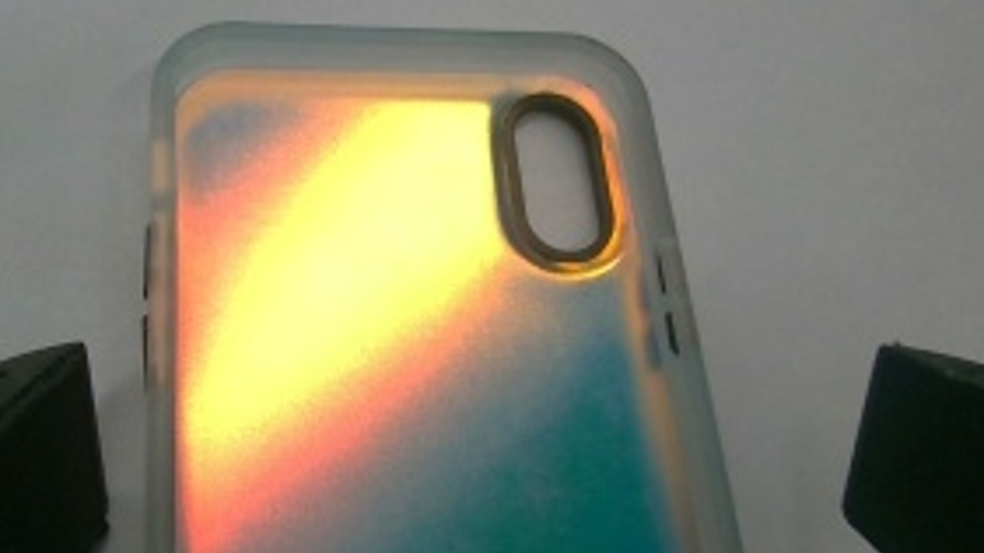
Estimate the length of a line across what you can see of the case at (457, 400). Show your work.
Actual span ≈ 8.2 cm
Endpoints: (148, 400), (709, 400)
Span in pixels = 709 − 148 = 561 px
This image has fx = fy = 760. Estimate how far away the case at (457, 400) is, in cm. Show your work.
Distance = focal length × actual span ÷ span in pixels = 760 × 8.2 ÷ 561 = 11.1 cm
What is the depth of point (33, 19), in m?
0.117
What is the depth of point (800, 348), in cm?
12.2
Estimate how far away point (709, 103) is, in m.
0.135
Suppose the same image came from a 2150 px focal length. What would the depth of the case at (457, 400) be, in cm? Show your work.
Distance = focal length × actual span ÷ span in pixels = 2150 × 8.2 ÷ 561 = 31.4 cm
